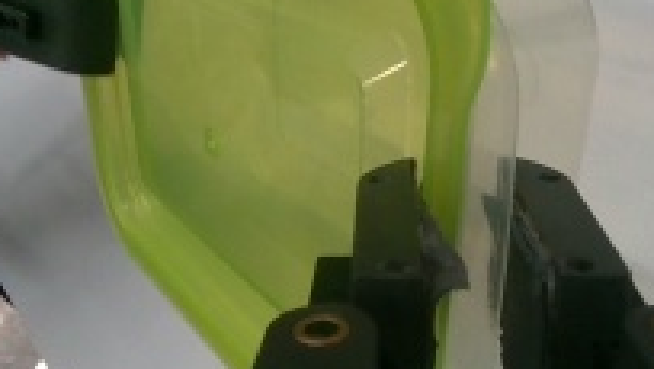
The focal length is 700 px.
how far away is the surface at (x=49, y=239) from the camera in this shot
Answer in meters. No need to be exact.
0.34m.
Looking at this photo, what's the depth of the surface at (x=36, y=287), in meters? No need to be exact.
0.32m.
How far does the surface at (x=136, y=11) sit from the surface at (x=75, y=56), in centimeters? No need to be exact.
2cm.
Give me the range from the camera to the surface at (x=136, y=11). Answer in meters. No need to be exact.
0.19m.
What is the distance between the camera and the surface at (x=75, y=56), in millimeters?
193mm.
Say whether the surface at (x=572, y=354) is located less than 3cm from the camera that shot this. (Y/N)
N.
